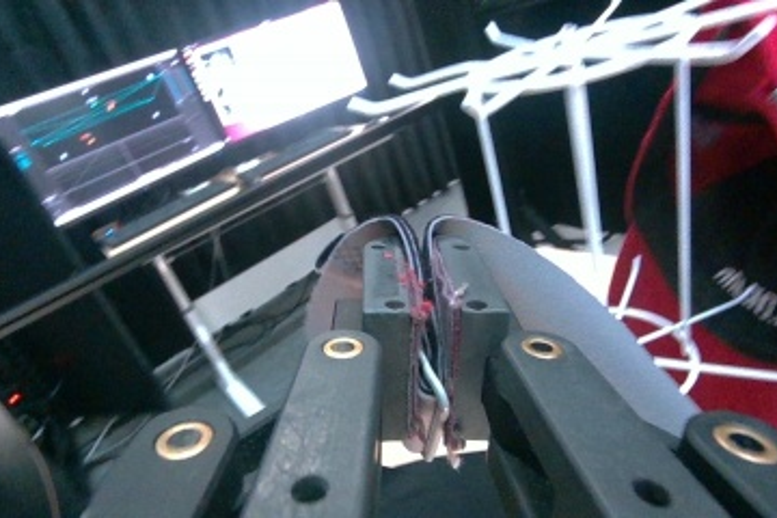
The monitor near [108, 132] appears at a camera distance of 1.44 m.
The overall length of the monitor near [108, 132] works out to 0.57 m.
